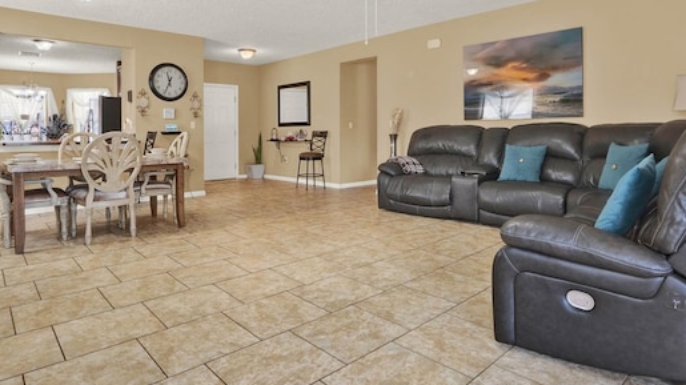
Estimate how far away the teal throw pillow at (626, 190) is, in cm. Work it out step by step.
Edges: (653, 155), (607, 232)
Actual size ≈ 38.9 cm
Size in pixels = sqrt((653 - 607)^2 + (232 - 155)^2) = 90 px
Focal length ≈ 410 px
Depth = focal length * actual size / size in pixels = 410 * 38.9 / 90 = 177.2 cm
